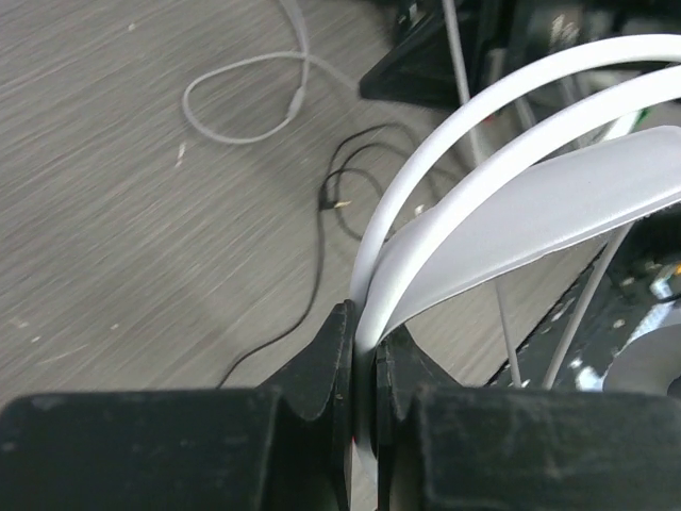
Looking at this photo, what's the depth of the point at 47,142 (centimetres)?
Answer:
39.6 centimetres.
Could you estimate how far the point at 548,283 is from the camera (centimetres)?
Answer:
53.0 centimetres.
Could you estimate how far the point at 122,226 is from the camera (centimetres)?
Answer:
40.5 centimetres.
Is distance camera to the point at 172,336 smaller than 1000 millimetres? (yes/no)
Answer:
Yes.
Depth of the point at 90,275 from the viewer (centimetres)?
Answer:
39.4 centimetres.
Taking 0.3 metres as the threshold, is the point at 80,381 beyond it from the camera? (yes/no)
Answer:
Yes.
